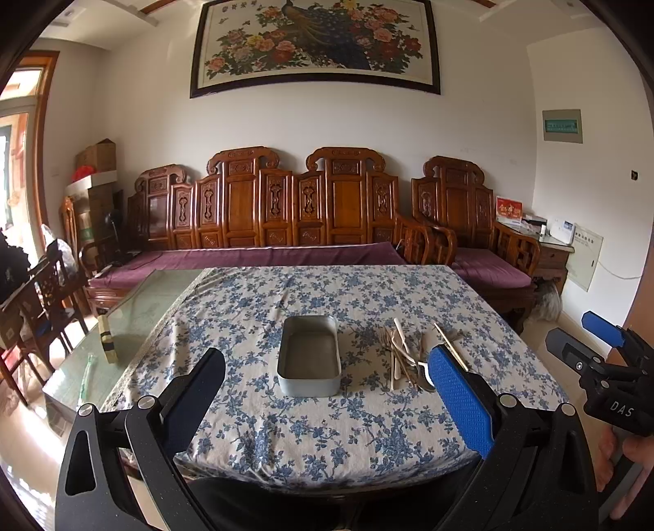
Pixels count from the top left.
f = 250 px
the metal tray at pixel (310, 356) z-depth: 55.5 centimetres
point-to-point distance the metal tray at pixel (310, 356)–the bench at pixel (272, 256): 97.8 centimetres
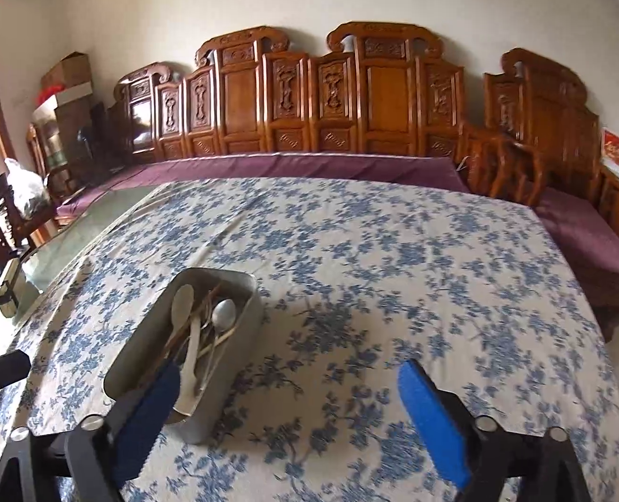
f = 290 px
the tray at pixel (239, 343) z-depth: 29.3 centimetres
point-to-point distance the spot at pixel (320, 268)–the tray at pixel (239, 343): 18.7 centimetres
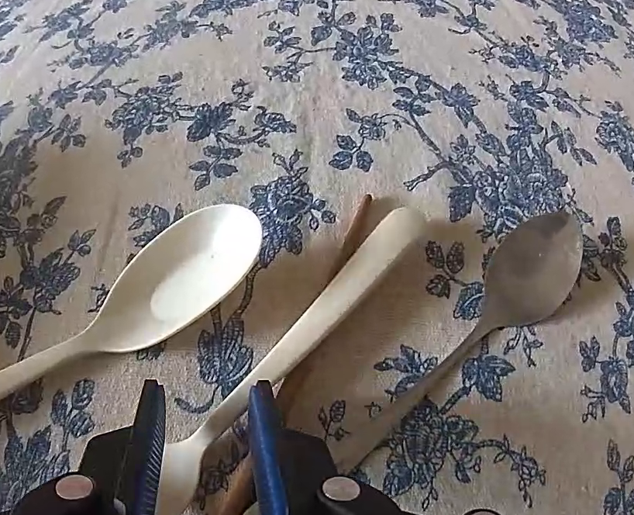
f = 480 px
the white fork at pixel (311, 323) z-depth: 14.0 centimetres
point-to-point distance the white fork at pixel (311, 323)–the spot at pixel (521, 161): 11.6 centimetres
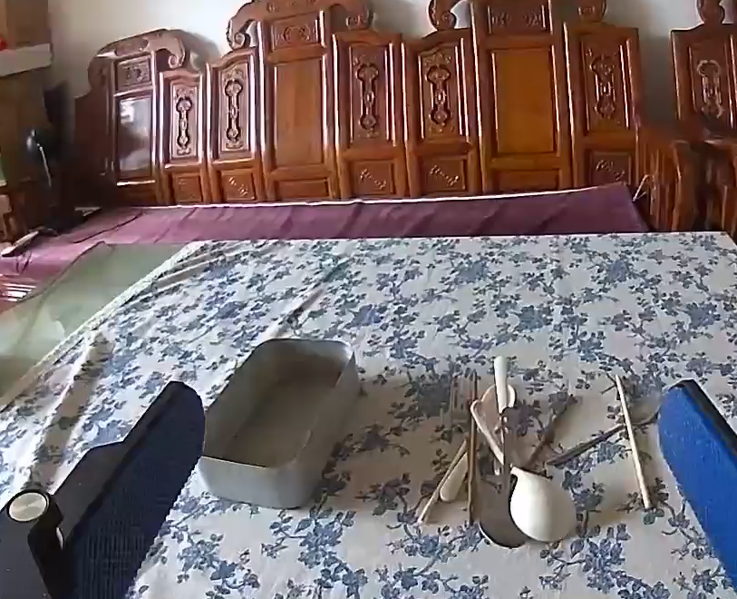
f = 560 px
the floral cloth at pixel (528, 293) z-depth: 78.1 centimetres
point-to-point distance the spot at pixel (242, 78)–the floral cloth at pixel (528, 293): 137.6 centimetres
